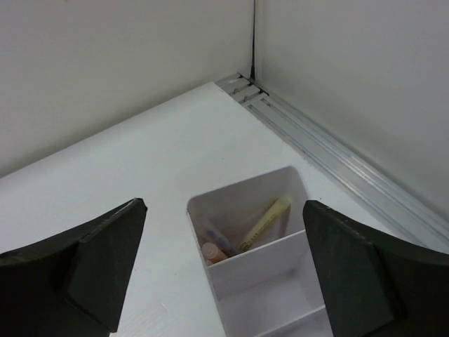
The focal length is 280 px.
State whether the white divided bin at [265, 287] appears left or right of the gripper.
right

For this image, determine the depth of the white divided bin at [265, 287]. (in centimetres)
28.9

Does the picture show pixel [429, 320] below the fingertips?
yes

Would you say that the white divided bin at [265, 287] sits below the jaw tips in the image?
yes

